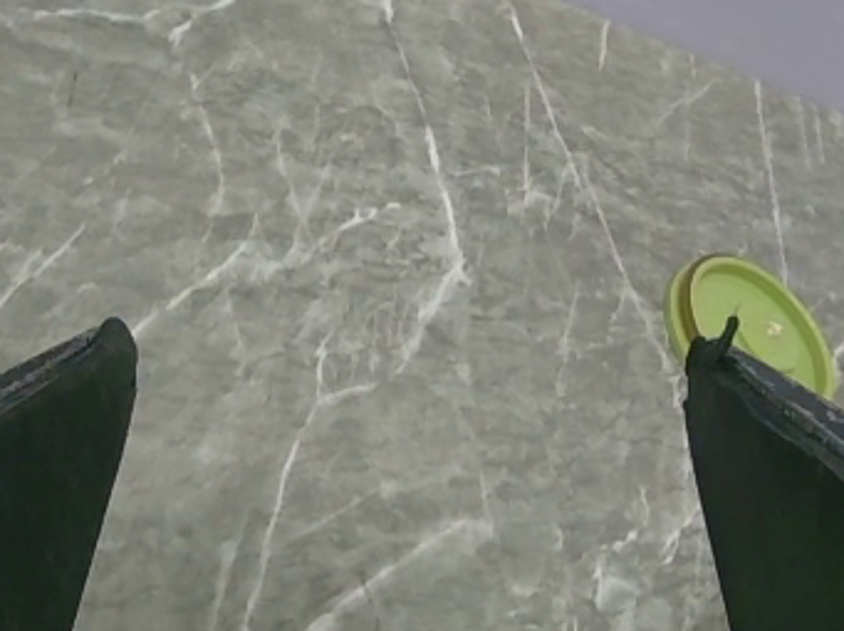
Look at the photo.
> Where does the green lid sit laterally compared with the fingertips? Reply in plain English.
I'd say 6.3 inches to the right.
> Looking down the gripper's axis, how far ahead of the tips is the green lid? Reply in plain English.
About 10.1 inches, forward only.
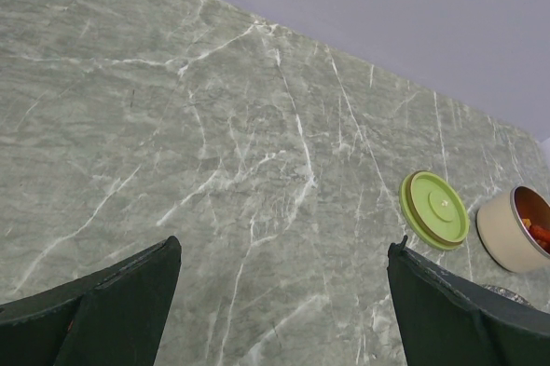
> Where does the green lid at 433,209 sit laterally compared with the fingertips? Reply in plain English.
I'd say 7.2 inches to the right.
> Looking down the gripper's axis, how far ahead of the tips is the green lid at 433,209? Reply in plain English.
About 8.7 inches, forward only.
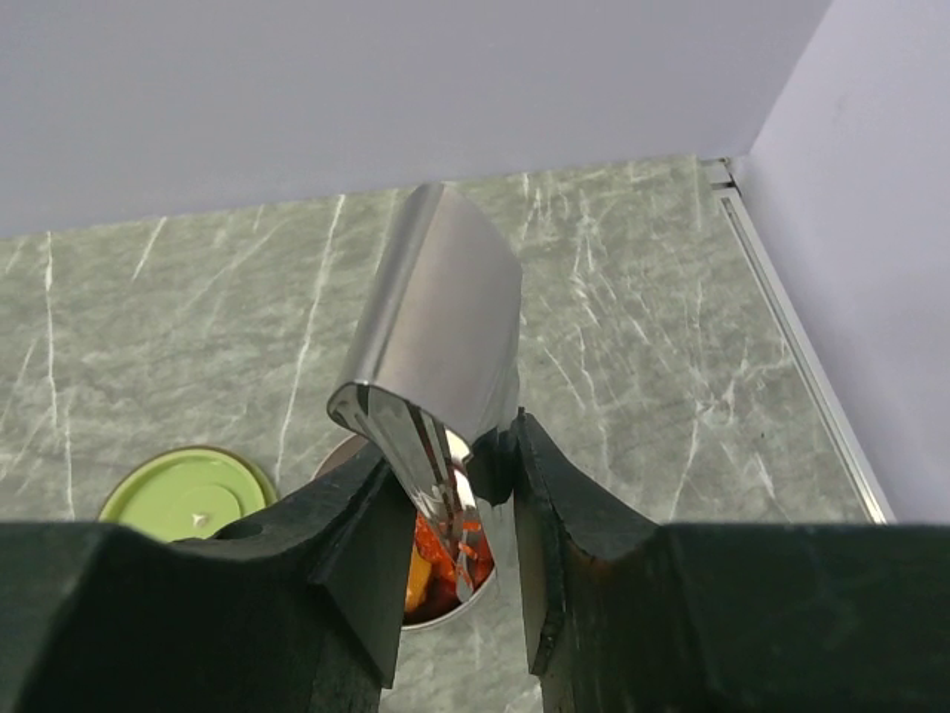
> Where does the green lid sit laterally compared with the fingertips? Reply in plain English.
I'd say 7.4 inches to the left.
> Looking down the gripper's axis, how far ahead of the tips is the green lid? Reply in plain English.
About 3.5 inches, forward only.
